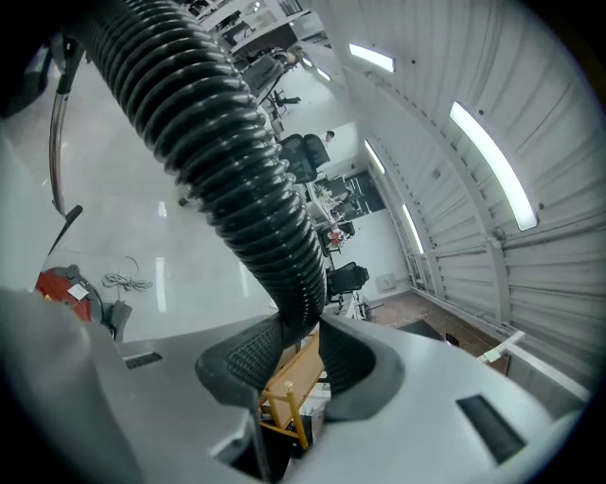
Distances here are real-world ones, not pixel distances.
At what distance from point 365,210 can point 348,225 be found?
2067 mm

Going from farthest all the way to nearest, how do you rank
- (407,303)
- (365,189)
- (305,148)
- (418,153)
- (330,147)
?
(365,189)
(330,147)
(407,303)
(418,153)
(305,148)

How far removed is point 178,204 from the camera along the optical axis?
0.914 meters

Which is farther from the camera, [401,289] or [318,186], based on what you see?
[401,289]

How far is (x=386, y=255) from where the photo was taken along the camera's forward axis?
4.302 meters

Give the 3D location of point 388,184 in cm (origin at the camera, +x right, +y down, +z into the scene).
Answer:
(253.6, -176.9, 367.8)

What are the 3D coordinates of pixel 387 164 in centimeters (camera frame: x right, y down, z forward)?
(230.1, -218.6, 324.3)

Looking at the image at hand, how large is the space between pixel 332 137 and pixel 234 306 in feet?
14.069

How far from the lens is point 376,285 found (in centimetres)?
432.8

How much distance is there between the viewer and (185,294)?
31.48 inches

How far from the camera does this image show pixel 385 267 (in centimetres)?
428.2

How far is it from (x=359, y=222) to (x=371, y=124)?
3.050 metres

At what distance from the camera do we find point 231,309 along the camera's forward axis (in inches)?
43.81

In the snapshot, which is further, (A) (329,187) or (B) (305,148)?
(A) (329,187)

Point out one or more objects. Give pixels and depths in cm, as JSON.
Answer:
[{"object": "ribbed hose", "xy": [236, 180], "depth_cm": 5.8}]

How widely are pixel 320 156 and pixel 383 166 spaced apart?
3.042 meters

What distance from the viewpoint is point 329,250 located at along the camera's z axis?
319.1cm

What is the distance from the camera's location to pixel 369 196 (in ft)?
15.001
